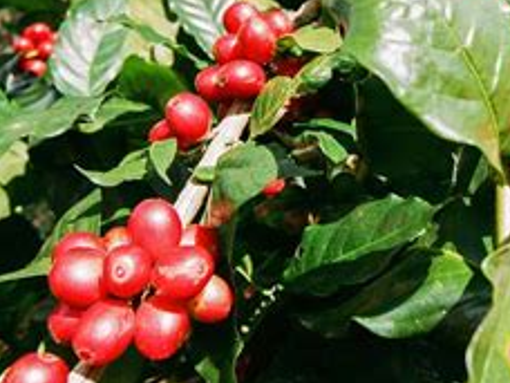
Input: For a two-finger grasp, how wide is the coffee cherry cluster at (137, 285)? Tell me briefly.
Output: The width across the coffee cherry cluster at (137, 285) works out to 4.3cm.
